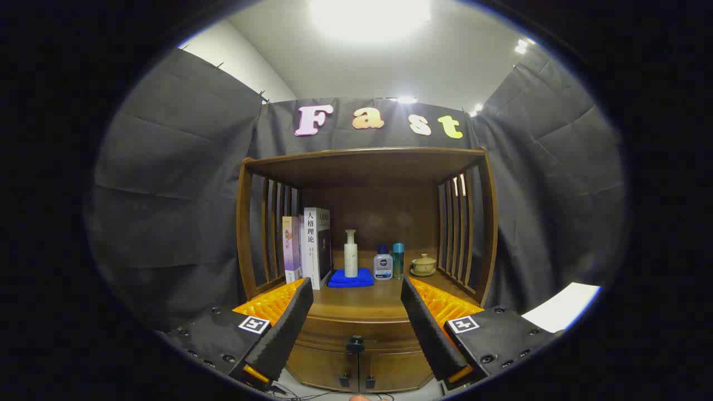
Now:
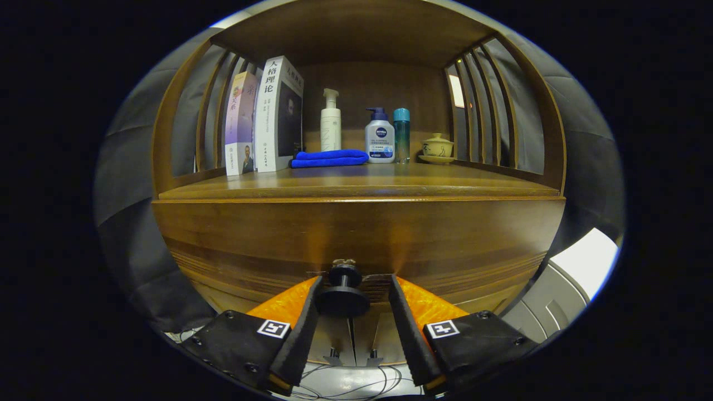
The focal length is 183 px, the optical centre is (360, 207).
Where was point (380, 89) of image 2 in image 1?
[386, 216]
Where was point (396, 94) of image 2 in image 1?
[397, 220]
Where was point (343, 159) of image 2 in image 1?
[358, 283]
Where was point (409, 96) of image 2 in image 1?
[407, 220]
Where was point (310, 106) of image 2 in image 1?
[335, 230]
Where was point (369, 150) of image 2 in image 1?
[375, 274]
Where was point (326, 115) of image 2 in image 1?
[347, 249]
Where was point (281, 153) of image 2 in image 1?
[321, 278]
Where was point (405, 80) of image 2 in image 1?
[404, 205]
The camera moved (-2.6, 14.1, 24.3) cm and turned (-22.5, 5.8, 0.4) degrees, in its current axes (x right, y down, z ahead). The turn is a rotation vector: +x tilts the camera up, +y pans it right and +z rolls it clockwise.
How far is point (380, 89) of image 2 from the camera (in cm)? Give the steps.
Same point in image 1: (386, 216)
Lens distortion: too large to triangulate
Depth by eye: about 38.7 cm
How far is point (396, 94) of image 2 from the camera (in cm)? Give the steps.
Same point in image 1: (397, 220)
Lens distortion: too large to triangulate
Depth by eye: about 39.2 cm
